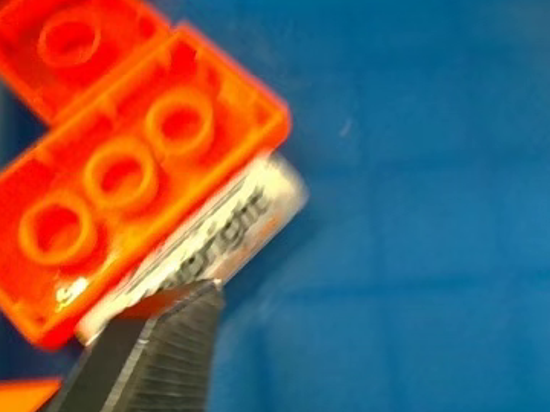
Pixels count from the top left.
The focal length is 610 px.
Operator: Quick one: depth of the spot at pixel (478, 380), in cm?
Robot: The depth is 11.3 cm.
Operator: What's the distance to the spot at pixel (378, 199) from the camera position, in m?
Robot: 0.130 m or so.
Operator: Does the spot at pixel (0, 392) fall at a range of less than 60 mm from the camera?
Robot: No.
